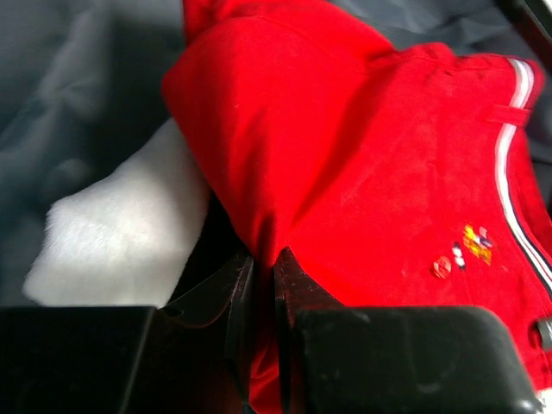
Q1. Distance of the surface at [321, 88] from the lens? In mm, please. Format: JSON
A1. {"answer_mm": 182}

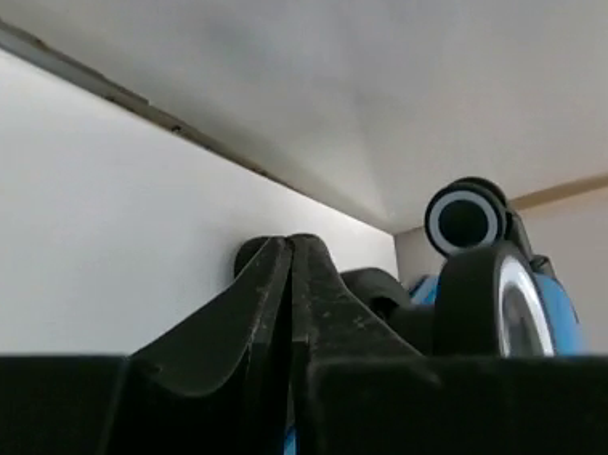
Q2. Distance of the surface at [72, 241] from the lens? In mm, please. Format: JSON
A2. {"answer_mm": 309}

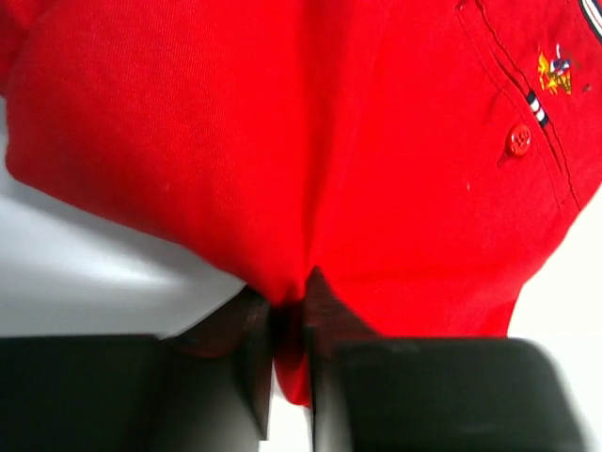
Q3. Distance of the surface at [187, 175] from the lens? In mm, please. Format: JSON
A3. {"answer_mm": 116}

